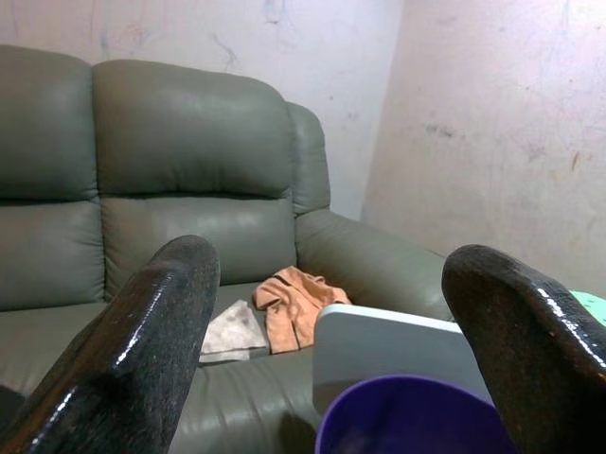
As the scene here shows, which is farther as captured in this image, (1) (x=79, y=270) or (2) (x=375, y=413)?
(1) (x=79, y=270)

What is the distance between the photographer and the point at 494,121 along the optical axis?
3.928 ft

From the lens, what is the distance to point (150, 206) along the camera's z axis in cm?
96.8

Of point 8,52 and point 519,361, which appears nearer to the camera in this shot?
point 519,361

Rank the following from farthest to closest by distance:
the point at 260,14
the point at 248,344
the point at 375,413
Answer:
the point at 260,14 → the point at 248,344 → the point at 375,413

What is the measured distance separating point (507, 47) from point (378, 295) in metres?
0.86

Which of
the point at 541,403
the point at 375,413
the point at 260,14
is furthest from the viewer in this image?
the point at 260,14

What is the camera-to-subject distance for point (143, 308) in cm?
6.5

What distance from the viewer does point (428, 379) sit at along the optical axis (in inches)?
20.76

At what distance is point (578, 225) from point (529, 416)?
115.1 cm

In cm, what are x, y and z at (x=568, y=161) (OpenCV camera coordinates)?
(69.4, -17.4, 102.6)

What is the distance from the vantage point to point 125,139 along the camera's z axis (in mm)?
913

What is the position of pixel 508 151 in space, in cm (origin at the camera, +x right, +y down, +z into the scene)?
(60.5, -22.5, 116.2)

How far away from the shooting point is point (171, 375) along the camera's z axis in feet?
0.23

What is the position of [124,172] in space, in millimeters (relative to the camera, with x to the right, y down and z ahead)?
(-450, -130, 929)

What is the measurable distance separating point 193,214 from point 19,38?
0.63m

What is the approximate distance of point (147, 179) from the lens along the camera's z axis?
95.5cm

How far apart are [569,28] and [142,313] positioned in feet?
4.29

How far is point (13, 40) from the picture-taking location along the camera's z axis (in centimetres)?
97.6

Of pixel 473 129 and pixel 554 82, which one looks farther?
pixel 473 129

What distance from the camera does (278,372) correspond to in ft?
2.37

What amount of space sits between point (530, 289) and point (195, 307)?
67 millimetres

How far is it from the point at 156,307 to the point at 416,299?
0.85 meters
